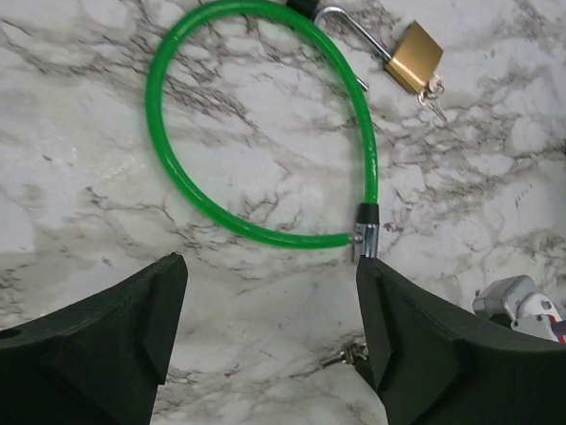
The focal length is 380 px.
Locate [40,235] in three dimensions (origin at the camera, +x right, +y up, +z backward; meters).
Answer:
(-0.169, -0.016, -0.260)

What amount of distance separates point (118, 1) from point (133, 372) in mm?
276

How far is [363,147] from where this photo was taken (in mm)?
360

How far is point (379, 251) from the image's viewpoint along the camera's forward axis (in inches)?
14.59

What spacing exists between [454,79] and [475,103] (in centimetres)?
3.9

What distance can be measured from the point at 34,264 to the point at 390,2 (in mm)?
387

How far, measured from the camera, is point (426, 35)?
14.48 inches

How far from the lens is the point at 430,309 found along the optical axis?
90 mm

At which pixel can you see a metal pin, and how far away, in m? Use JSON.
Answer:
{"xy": [356, 238], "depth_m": 0.339}

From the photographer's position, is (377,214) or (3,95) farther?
(377,214)

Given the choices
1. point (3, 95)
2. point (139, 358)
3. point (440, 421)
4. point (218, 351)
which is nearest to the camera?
point (440, 421)

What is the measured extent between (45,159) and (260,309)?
199mm

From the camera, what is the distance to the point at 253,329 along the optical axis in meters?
0.32

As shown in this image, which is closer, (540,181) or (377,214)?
(377,214)

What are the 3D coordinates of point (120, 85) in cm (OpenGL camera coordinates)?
(-12.0, 9.4, -27.8)

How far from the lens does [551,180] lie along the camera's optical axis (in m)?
0.47

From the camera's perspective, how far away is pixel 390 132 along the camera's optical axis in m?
0.37

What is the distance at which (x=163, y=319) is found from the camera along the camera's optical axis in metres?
0.13
